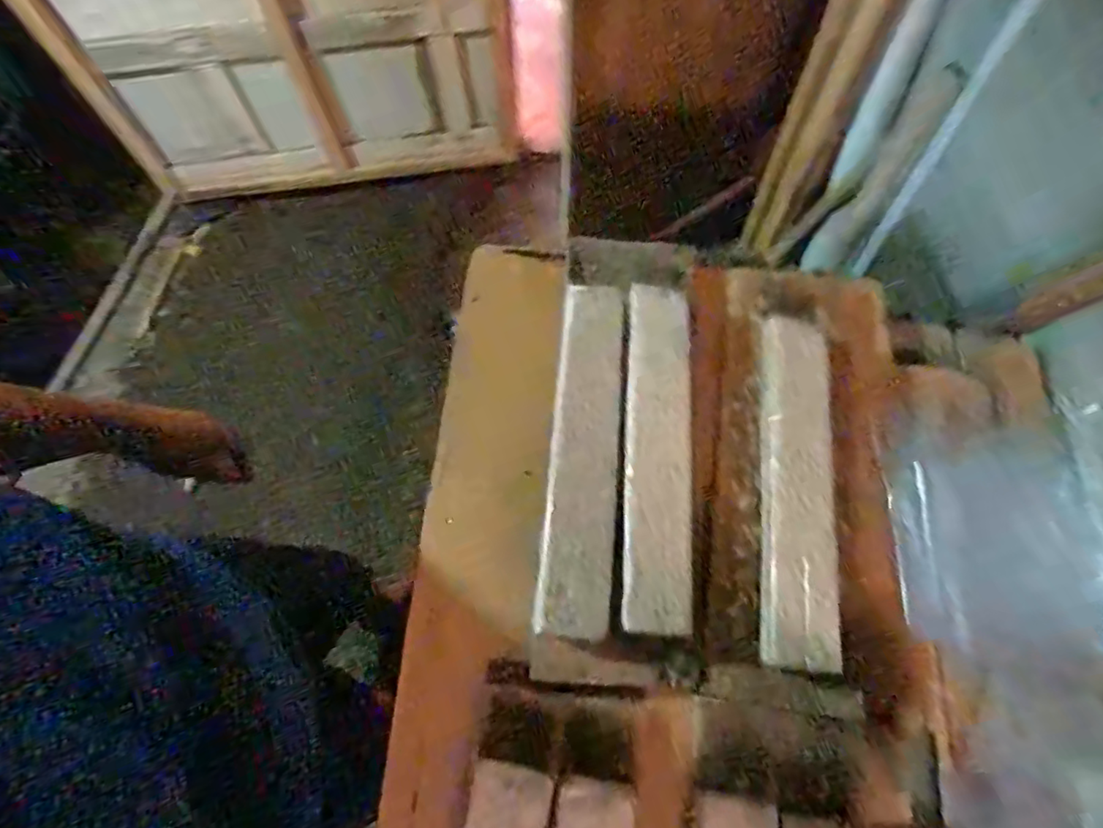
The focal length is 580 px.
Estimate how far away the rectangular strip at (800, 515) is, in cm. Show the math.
Endpoints: (800, 321), (800, 671)
Real span ≈ 36.9 cm
Apparent span = 671 - 321 = 350 px
Distance from the camera = focal length × real span / apparent span = 580 × 36.9 / 350 = 61.1 cm
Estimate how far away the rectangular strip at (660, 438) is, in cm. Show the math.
Endpoints: (657, 286), (655, 636)
Real span ≈ 36.4 cm
Apparent span = √((657 - 655)² + (636 - 286)²) = 350 px
Distance from the camera = focal length × real span / apparent span = 580 × 36.4 / 350 = 60.3 cm
